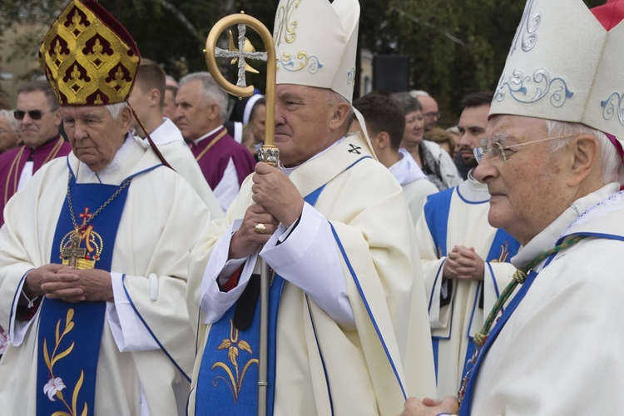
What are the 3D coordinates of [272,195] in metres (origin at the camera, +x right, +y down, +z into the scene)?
(-0.15, -0.05, 3.64)

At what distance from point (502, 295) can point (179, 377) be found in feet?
7.55

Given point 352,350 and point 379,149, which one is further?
point 379,149

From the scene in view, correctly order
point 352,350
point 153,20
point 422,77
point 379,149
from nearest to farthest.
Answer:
point 352,350 → point 379,149 → point 153,20 → point 422,77

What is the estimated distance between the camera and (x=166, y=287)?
4738 mm

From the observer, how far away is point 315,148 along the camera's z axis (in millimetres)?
4094

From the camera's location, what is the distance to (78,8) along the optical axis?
15.9ft

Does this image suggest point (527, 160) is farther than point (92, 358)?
No

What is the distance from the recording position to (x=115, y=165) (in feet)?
16.3

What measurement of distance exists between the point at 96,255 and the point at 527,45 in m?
2.71

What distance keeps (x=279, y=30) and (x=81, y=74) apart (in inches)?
46.1

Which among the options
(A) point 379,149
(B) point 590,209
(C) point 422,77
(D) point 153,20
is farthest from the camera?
(C) point 422,77

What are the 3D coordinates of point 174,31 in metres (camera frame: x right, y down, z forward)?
(-3.10, -3.98, 20.97)

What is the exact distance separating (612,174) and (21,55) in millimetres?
19667

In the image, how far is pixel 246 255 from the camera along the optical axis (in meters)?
3.88

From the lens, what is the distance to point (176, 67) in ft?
70.3

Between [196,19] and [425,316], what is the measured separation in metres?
17.4

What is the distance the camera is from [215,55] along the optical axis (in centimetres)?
366

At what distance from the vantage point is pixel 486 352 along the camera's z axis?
8.75ft

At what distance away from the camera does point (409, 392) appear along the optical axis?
3947 millimetres

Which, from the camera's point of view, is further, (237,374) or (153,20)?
(153,20)

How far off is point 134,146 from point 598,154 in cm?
302

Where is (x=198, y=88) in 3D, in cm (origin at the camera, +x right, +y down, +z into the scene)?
(-100, -105, 816)
